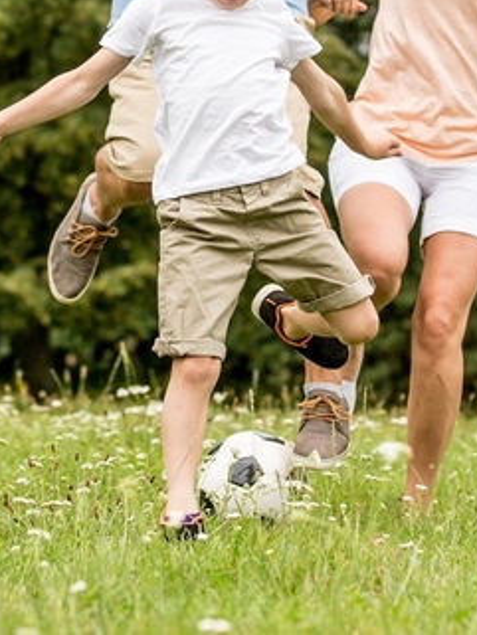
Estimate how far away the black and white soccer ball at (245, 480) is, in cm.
512.5
